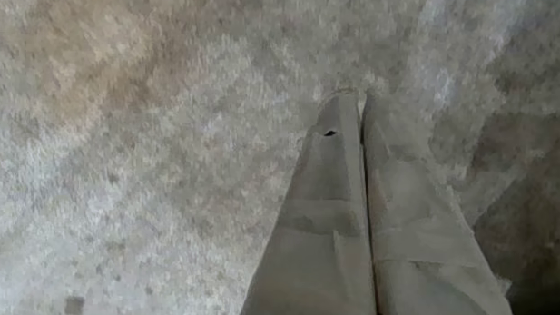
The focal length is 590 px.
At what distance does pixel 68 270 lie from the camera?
0.54 metres

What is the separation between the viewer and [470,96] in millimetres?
459

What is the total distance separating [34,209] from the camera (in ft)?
1.71

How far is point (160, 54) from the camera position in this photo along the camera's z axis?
1.537 feet

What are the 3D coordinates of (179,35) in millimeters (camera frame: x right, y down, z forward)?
(-79, -96, 463)

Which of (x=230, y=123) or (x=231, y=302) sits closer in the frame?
(x=230, y=123)

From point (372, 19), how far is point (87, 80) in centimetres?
23.4

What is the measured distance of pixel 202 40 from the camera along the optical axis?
46.2 centimetres

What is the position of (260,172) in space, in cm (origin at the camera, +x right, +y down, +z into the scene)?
(-1.7, 1.3, 49.3)

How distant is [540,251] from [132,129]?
36.1cm

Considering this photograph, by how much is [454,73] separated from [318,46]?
0.358 ft

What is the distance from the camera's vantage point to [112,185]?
0.51 meters

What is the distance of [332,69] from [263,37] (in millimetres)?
60

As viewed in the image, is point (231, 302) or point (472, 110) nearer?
point (472, 110)

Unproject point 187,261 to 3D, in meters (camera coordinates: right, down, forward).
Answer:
(-0.082, 0.093, 0.526)

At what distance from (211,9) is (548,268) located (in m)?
0.36

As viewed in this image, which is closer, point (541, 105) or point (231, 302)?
point (541, 105)

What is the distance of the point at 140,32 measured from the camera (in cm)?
46.4

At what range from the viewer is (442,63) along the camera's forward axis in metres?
0.45

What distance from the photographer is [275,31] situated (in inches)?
17.93

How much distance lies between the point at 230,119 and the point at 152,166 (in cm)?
7.9
